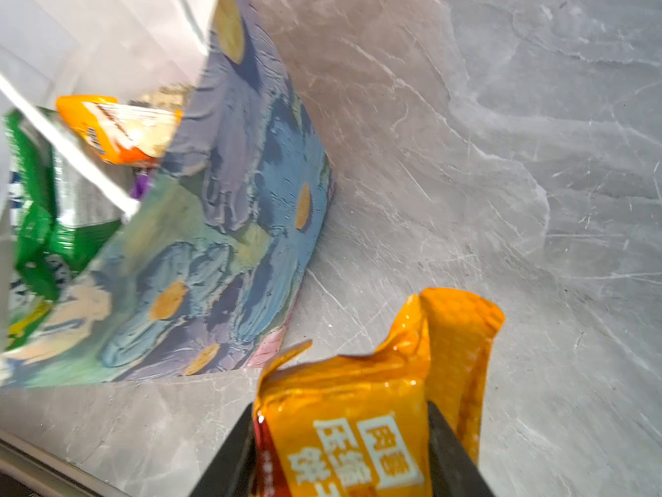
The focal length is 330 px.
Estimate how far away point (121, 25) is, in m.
0.222
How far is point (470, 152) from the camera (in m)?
0.372
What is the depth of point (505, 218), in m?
0.338
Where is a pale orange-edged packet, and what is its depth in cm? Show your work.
Location: (129, 133)
Opposite edges: (108, 161), (119, 104)
Span in pixels = √((119 - 108)² + (161 - 104)²) = 58 px
Actual span ≈ 3.1 cm
Depth = focal length × actual span / span in pixels = 330 × 3.1 / 58 = 17.6 cm
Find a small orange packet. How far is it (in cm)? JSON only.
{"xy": [341, 412], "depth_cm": 7.4}
